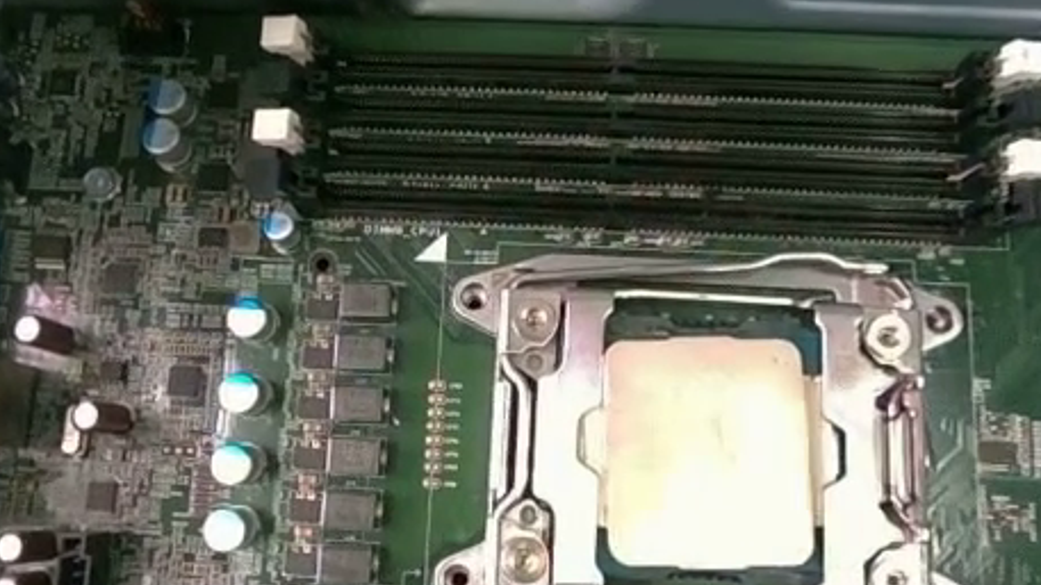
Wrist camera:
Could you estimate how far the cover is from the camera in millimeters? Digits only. 171
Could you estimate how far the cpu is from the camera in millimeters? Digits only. 170
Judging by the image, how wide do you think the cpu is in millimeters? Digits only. 39
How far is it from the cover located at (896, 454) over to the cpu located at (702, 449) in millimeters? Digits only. 37
